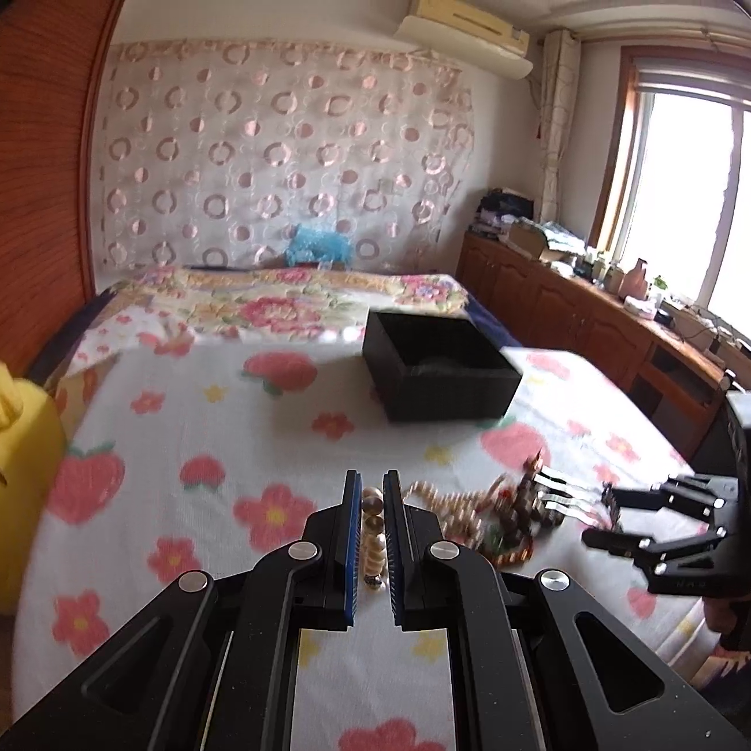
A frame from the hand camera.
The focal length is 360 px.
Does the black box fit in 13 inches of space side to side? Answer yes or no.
yes
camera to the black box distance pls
16.5 inches
